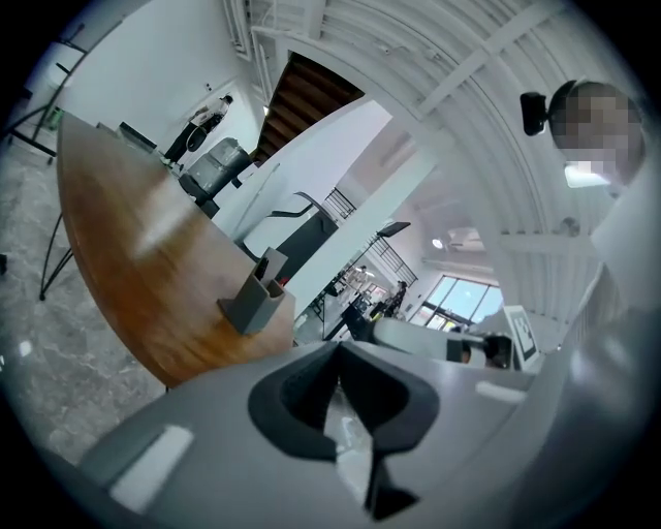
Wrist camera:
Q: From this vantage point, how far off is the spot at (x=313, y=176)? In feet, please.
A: 6.9
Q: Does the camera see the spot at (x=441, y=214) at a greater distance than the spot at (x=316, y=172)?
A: yes
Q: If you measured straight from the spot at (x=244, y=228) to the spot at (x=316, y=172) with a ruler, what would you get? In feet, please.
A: 4.3
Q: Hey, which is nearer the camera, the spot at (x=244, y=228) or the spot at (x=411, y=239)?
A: spot at (x=244, y=228)
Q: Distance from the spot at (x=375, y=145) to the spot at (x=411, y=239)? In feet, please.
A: 15.4
